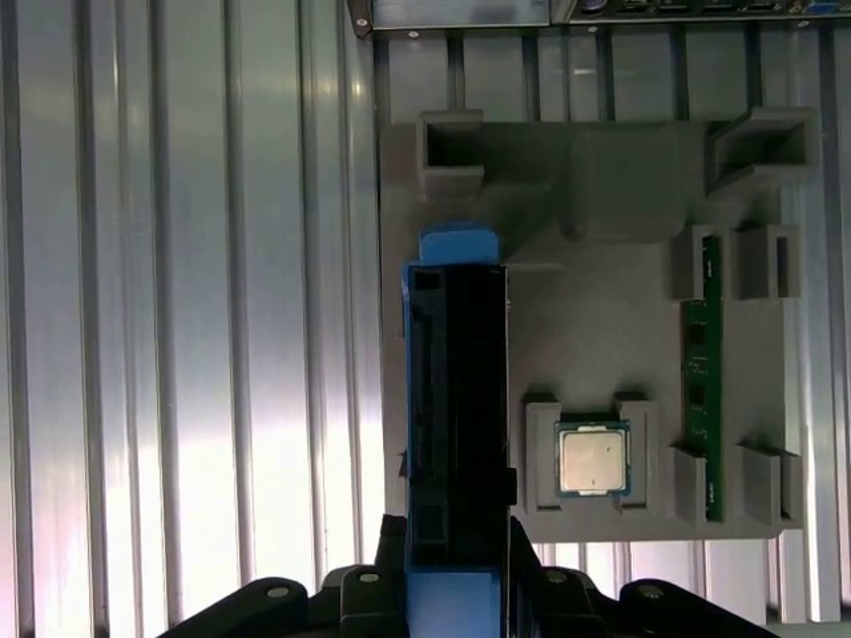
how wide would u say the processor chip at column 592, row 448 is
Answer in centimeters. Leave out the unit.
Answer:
3.4
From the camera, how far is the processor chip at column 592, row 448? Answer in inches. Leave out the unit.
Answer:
10.1
